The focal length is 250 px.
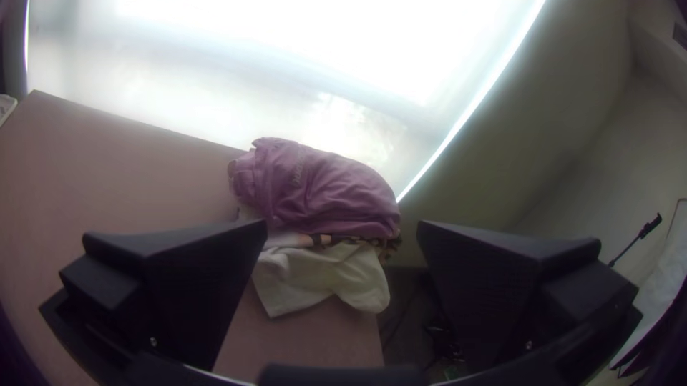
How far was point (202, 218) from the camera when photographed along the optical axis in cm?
39.4

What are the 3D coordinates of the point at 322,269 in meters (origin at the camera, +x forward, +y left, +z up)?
(0.376, 0.036, -0.174)

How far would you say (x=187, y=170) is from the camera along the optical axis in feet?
1.467

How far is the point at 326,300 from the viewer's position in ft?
1.280

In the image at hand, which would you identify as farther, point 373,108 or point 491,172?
point 491,172

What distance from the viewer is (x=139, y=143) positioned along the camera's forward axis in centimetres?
42.1

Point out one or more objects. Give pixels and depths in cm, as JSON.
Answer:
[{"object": "mauve garment", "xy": [325, 189], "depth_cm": 42.3}]

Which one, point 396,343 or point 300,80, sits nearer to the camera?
point 300,80

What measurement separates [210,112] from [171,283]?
27.19 inches

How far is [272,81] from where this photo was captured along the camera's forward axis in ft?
1.978

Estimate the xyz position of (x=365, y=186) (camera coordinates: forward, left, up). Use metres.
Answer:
(0.446, -0.038, -0.042)

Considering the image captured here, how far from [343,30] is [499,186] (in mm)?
978

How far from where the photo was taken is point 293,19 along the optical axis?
0.512 m

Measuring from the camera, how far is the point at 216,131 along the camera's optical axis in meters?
0.658

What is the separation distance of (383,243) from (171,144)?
1.685 feet

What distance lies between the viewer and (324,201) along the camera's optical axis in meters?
0.404

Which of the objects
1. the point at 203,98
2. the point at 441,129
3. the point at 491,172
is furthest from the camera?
the point at 491,172

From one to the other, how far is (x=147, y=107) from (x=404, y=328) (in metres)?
1.640
